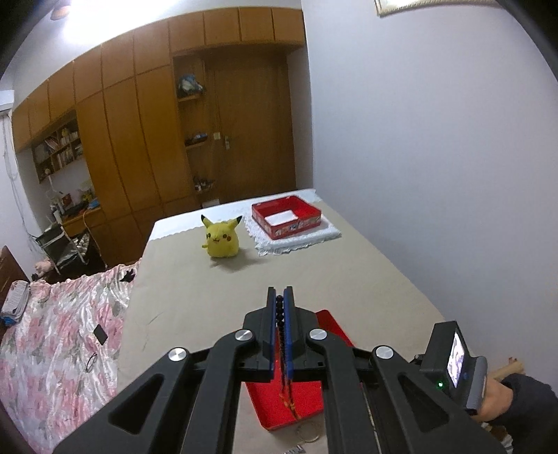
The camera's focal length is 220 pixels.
Operator: In this photo, does the spot at pixel 374,288 lie less than 900 mm from the point the shot was taken from?
Robot: Yes
Operator: what is distance between the spot at pixel 374,288 and the spot at pixel 356,329
Measure in mm. Leave out the unit.
Robot: 170
Operator: I'd like the distance from the camera to the spot at pixel 356,329. Measure in mm. Leave out the unit.
Robot: 512
Operator: Compared to the spot at pixel 375,352, how much farther from the lens is the spot at pixel 428,235, in mm? Leave out the unit.
Robot: 990
Operator: Tell me the distance from the viewpoint to the spot at pixel 188,144. Measure in mm. Leave out the unit.
Robot: 1840
Operator: How much farther away does the spot at pixel 158,108 sit than the spot at pixel 213,361, in mm? Leave out the unit.
Robot: 1421
